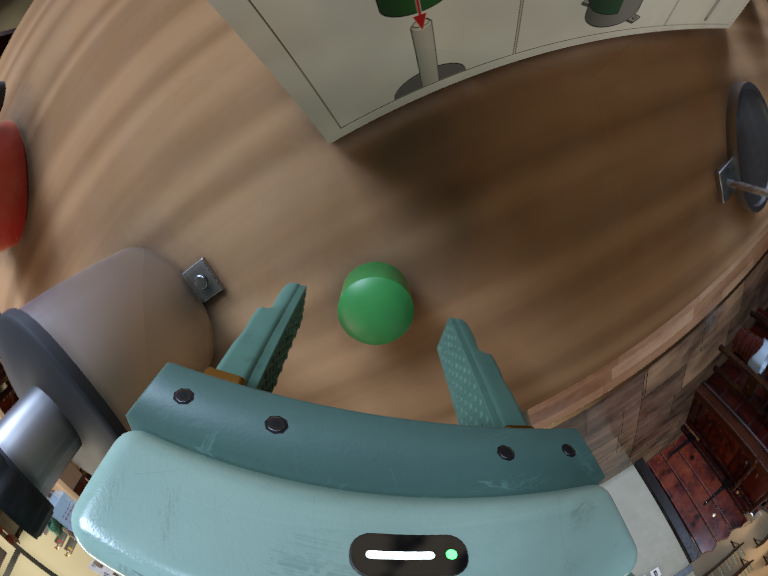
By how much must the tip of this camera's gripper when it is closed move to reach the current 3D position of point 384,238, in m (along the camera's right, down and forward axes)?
(0.005, -0.043, 0.016)

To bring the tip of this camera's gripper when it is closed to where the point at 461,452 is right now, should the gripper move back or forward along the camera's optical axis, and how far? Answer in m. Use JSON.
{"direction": "back", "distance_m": 0.094}

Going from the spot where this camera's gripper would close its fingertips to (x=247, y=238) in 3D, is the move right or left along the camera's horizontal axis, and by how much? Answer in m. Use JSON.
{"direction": "left", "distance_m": 0.075}

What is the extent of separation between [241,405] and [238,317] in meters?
0.147

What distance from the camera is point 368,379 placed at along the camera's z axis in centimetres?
20.6

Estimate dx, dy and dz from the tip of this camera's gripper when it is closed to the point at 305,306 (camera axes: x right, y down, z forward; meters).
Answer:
(-0.044, -0.004, 0.031)

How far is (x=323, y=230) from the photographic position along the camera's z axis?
0.165m

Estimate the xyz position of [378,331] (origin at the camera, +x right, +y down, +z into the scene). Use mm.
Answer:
(-3, 22, 157)

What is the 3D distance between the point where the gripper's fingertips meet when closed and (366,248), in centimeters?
4.2

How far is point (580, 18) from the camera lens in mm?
93

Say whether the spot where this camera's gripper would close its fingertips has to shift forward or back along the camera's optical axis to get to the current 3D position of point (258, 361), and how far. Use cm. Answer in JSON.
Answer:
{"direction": "back", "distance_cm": 6.5}

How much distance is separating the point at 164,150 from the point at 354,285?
0.477 ft

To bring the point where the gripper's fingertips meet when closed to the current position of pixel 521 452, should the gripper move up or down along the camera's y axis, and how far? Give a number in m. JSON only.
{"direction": "down", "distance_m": 0.023}

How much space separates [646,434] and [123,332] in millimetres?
2892

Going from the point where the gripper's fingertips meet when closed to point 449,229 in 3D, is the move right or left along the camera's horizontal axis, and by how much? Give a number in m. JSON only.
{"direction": "right", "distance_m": 0.041}

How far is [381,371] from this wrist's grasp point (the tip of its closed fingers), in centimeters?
6.6

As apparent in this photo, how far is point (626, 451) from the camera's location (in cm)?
165.3

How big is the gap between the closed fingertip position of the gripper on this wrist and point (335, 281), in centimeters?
4.0

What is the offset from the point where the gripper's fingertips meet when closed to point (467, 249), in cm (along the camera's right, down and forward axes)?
(5.2, -3.8, 1.9)

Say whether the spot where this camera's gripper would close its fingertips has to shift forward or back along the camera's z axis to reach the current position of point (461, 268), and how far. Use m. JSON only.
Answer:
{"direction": "forward", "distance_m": 0.024}
